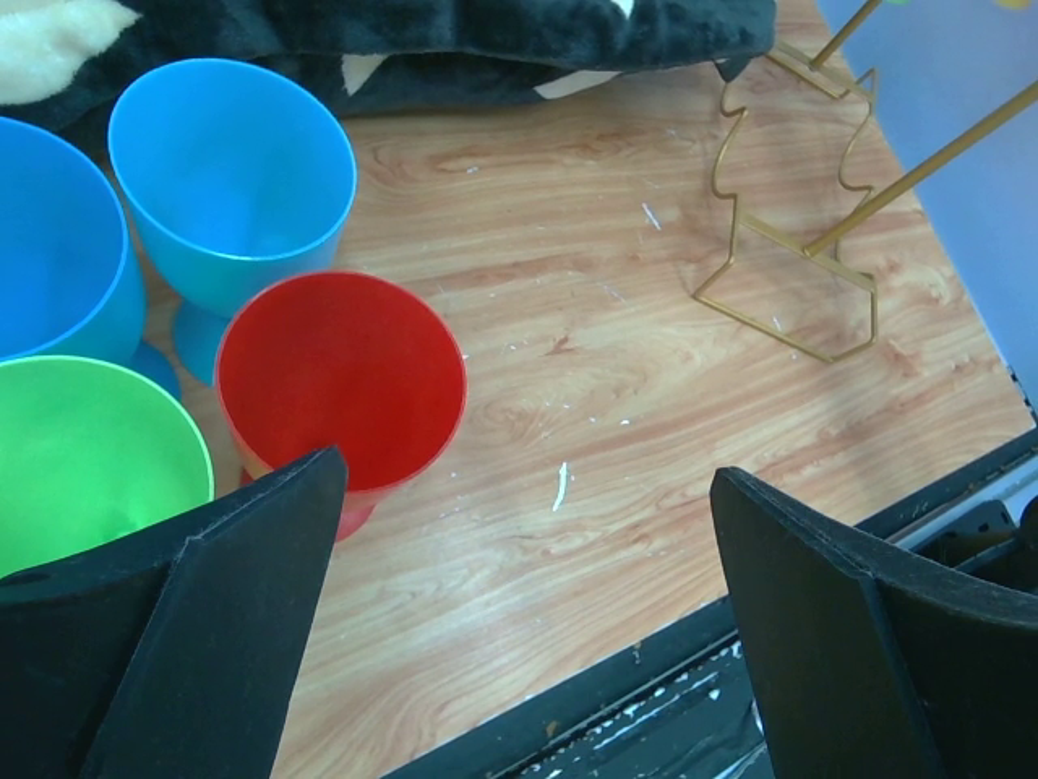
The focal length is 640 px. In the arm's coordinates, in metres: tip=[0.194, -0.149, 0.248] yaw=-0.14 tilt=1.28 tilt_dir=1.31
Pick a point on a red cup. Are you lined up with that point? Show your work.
Red cup: at (336, 357)
Going straight down, the gripper lands at: (370, 574)
Offset right in the image ≈ -0.041 m
Offset up in the image ≈ 0.075 m
Image right, in the arm's axes = (cos(yaw), sin(yaw)) = (cos(-0.14), sin(-0.14)) = (0.990, -0.140)
Image up, in the arm's axes = (-sin(yaw), cos(yaw)) = (0.140, 0.990)
Move = offset right × image right + offset up × image up = -0.041 × (0.990, -0.140) + 0.075 × (0.140, 0.990) = (-0.030, 0.080) m
Target = tip + move = (0.194, -0.149) + (-0.030, 0.080) = (0.164, -0.069) m
Distance to move = √((-0.030)² + 0.080²) = 0.085 m
Lined up (within 0.02 m)? 0.085 ≥ 0.02, so no
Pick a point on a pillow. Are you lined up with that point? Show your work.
Pillow: at (365, 55)
Going straight down, the gripper lands at: (370, 574)
Offset right in the image ≈ -0.050 m
Offset up in the image ≈ 0.249 m
Image right, in the arm's axes = (cos(yaw), sin(yaw)) = (cos(-0.14), sin(-0.14)) = (0.990, -0.140)
Image up, in the arm's axes = (-sin(yaw), cos(yaw)) = (0.140, 0.990)
Move = offset right × image right + offset up × image up = -0.050 × (0.990, -0.140) + 0.249 × (0.140, 0.990) = (-0.015, 0.254) m
Target = tip + move = (0.194, -0.149) + (-0.015, 0.254) = (0.179, 0.105) m
Distance to move = √((-0.015)² + 0.254²) = 0.254 m
Lined up (within 0.02 m)? 0.254 ≥ 0.02, so no
